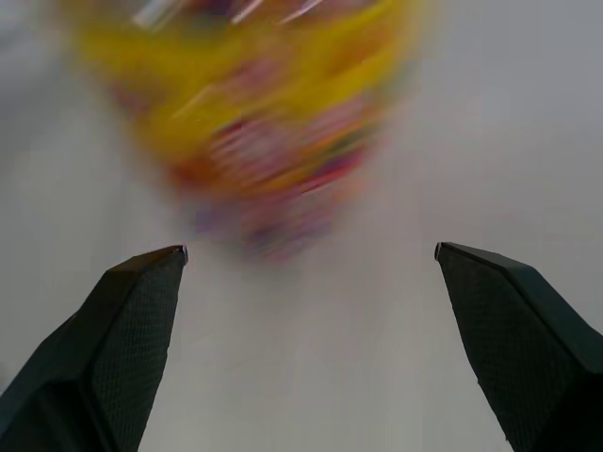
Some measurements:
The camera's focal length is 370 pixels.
Find the distance between the surface at (140, 258) and the camera. (in centimetres) Reply in plain English.
=> The depth at the surface at (140, 258) is 8.5 cm.
Any idea how far the surface at (513, 319) is from the surface at (511, 322) (centimetres)? Reply in plain English.
=> The segment joining the surface at (513, 319) and the surface at (511, 322) has a length of 0.1 cm.
I'd like the distance from the camera to the surface at (511, 322). (in centimetres) Reply in plain English.
=> From the lens, the surface at (511, 322) is about 7.1 cm away.
Please report the distance between the lens and the surface at (513, 319). (in centimetres) Reply in plain English.
=> The distance from the camera to the surface at (513, 319) is 7.0 cm.
